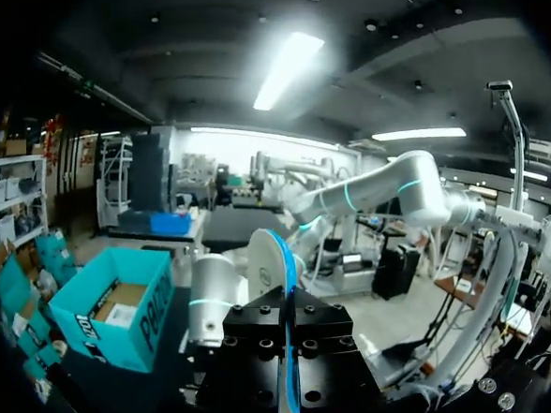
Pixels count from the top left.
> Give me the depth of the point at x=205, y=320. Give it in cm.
Estimated at 30.2 centimeters.
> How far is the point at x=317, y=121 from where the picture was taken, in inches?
The depth is 174.8 inches.
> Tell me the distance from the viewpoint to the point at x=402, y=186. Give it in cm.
39.3 centimeters.
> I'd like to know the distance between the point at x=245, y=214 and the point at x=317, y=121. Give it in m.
Close to 3.360 meters.
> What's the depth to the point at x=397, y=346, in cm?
It's 67.7 centimeters away.
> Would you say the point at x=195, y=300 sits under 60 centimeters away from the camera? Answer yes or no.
Yes.
